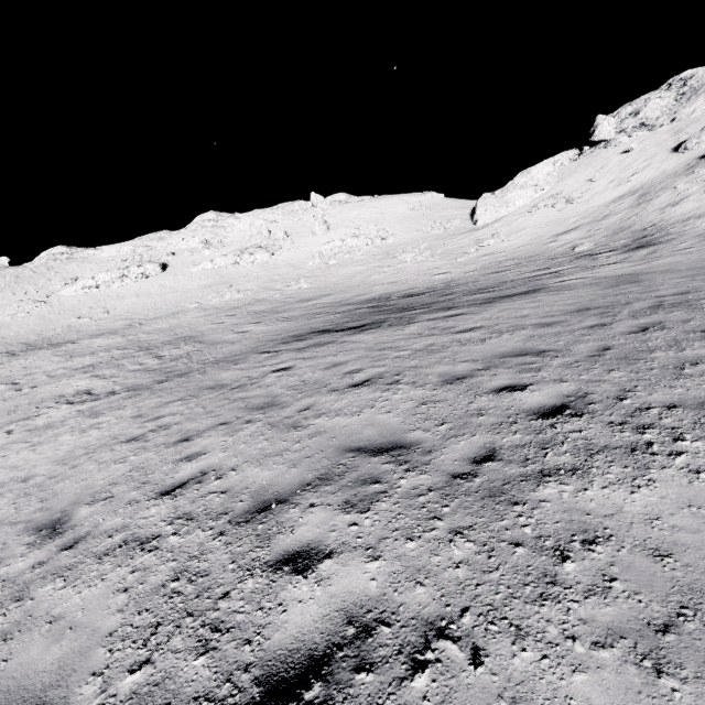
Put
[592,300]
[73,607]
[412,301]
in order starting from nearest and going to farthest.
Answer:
[73,607]
[592,300]
[412,301]

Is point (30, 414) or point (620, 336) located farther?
point (30, 414)

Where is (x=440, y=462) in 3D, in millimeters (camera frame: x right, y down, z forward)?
(1077, 1348, 4336)

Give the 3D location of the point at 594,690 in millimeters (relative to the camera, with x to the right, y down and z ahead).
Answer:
(1310, 1829, 1909)

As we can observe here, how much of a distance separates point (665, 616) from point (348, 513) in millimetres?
2592

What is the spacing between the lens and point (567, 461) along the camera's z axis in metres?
3.75

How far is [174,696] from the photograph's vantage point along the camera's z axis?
2.60 m

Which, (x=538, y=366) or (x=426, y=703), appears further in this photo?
(x=538, y=366)

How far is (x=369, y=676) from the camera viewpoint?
2.31 metres

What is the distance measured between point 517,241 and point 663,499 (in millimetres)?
36816

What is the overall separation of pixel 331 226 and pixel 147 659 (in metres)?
58.1

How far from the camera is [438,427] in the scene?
518 centimetres

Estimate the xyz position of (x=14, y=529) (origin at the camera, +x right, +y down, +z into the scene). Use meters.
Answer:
(-5.99, 3.13, 6.25)

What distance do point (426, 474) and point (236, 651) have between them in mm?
2449

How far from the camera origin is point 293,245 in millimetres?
52906

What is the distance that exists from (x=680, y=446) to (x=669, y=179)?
38.9 meters

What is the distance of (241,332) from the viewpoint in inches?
886

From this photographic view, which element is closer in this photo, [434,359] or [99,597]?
[99,597]

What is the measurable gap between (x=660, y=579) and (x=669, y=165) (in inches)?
1739

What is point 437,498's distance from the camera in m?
3.71

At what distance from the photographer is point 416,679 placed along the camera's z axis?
221 cm

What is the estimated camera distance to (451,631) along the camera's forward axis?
240 cm

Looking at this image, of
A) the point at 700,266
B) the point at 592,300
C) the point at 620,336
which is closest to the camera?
the point at 620,336
